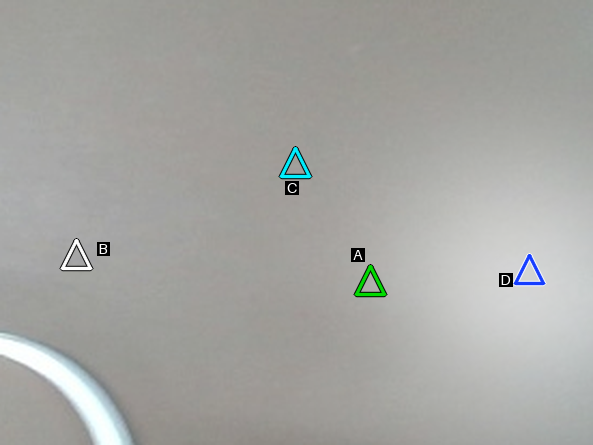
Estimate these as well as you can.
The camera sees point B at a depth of 41.7 cm.
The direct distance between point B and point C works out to 12.2 cm.
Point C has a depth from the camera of 43.0 cm.
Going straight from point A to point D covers 8.0 cm.
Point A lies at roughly 43.1 cm from the camera.
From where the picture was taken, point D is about 43.9 cm away.
